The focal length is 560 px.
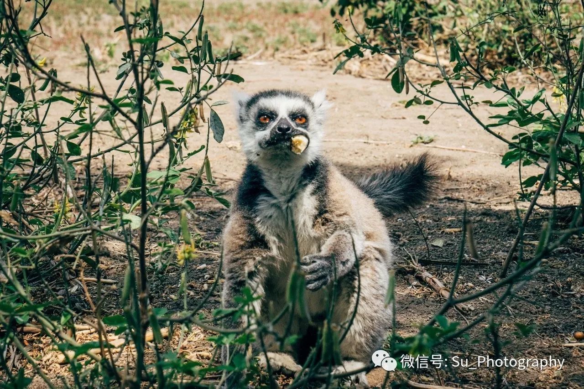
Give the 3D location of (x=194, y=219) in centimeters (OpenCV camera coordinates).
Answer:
(-85, 22, 491)

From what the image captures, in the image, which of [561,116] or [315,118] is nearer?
[315,118]

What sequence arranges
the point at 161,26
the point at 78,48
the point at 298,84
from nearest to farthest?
the point at 161,26, the point at 298,84, the point at 78,48

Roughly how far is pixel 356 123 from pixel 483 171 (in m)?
2.07

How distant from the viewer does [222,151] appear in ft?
21.7

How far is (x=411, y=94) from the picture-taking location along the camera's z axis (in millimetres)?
8273

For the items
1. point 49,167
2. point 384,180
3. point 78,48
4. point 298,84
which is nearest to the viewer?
point 49,167

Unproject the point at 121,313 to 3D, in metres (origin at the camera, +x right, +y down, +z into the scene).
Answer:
(-1.07, 0.75, 3.53)

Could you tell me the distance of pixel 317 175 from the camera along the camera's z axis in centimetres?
338

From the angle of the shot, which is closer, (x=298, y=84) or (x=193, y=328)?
(x=193, y=328)

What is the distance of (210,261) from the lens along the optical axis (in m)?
4.45

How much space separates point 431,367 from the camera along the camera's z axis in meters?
3.02

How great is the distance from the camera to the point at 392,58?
945 centimetres

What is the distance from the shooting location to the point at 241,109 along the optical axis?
12.8 ft

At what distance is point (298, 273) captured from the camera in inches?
67.6

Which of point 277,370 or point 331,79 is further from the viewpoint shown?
point 331,79

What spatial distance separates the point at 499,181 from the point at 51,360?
4334 millimetres

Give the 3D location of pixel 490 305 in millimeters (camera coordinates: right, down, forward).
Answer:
(1288, 722, 3660)

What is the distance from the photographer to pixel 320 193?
330cm

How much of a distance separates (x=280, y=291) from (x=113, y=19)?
1231 centimetres

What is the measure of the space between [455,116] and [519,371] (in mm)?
5211

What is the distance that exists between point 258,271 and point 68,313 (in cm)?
102

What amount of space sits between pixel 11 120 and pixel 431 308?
275cm
